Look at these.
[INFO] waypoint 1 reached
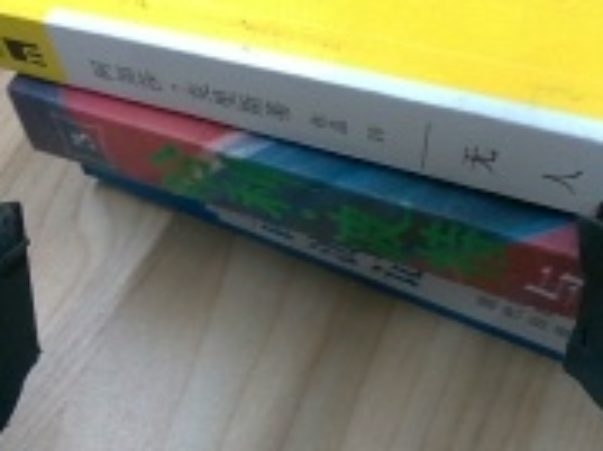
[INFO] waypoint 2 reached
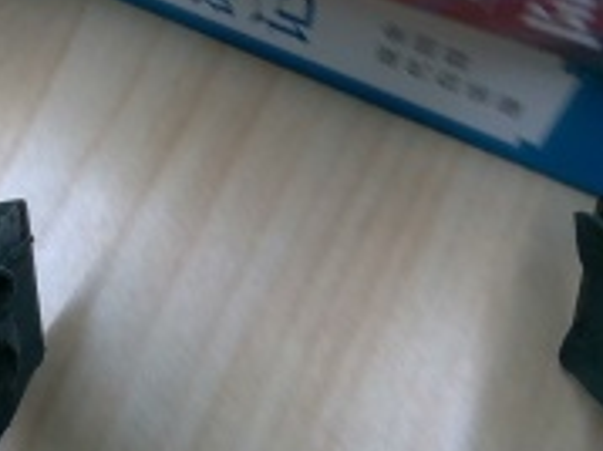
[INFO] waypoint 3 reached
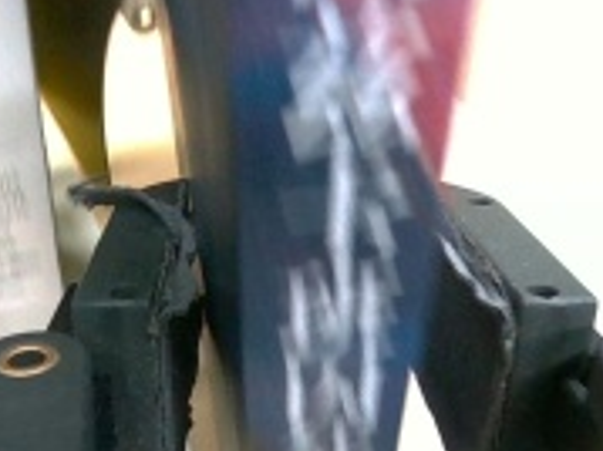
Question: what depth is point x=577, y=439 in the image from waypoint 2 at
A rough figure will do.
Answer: 4 in

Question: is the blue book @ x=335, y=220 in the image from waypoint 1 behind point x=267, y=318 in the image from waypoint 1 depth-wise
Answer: no

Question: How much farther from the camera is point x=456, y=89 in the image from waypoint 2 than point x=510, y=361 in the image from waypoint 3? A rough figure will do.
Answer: 1 in

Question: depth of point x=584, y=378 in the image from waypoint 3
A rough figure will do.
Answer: 3 in

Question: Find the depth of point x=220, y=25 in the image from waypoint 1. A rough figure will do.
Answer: 4 in

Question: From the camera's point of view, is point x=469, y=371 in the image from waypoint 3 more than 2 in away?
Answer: yes

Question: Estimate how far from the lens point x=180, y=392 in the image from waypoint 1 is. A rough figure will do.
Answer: 6 in

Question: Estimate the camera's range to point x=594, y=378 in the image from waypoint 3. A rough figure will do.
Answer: 3 in

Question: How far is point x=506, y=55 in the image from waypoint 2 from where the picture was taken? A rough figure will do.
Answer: 4 in

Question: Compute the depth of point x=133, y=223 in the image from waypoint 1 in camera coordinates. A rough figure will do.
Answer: 7 in

